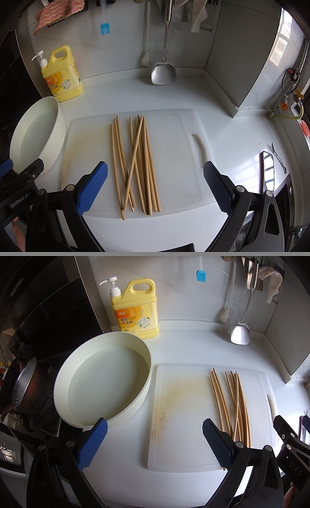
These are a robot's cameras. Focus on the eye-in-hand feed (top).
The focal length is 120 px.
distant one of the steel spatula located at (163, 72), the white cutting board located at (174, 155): The steel spatula.
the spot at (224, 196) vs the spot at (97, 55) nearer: The spot at (224, 196).
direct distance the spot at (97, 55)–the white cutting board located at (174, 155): 443 millimeters.
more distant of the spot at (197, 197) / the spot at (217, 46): The spot at (217, 46).
